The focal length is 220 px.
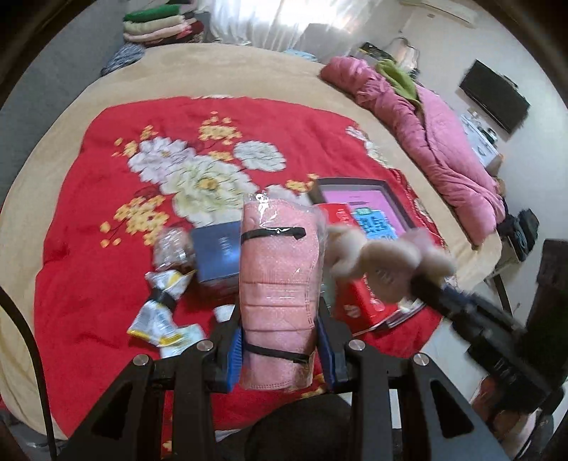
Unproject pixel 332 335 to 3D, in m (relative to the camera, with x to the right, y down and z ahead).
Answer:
(0.021, 0.037, 0.085)

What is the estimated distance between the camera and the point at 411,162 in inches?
28.37

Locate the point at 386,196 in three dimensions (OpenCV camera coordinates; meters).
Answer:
(0.263, -0.129, 0.498)

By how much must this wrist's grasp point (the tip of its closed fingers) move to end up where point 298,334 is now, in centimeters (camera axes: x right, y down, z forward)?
(0.7, 0.4, -3.8)

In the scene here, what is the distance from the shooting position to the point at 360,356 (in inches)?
2.77

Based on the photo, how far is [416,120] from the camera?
0.726m

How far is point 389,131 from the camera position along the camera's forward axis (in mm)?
831

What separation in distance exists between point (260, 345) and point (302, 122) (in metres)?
0.629

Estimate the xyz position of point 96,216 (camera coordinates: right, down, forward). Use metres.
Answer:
(-0.305, -0.052, 0.259)

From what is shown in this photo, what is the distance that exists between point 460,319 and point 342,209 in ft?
0.763

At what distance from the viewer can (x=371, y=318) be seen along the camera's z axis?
231 mm

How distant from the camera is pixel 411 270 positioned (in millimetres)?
128

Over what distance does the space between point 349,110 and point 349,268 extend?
0.916m

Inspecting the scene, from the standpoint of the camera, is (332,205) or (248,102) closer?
(332,205)

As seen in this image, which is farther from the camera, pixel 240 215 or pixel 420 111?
pixel 420 111

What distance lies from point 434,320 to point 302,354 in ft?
1.446

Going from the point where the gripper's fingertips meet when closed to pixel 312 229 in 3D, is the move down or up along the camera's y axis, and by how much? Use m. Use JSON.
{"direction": "up", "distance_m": 0.044}

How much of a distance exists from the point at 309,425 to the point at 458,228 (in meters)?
0.774

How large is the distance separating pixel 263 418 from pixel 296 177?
445mm

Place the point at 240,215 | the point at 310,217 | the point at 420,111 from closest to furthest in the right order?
the point at 310,217 < the point at 240,215 < the point at 420,111

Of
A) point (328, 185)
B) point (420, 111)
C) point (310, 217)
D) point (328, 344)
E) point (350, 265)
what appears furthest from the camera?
point (420, 111)

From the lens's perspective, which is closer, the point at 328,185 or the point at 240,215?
the point at 240,215

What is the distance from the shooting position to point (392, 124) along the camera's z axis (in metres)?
0.813

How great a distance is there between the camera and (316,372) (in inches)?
10.18

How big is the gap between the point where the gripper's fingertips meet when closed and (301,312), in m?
0.037

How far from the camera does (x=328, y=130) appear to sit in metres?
0.571

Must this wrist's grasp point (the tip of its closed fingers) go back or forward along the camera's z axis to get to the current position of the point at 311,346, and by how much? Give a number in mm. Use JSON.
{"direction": "back", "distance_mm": 36}
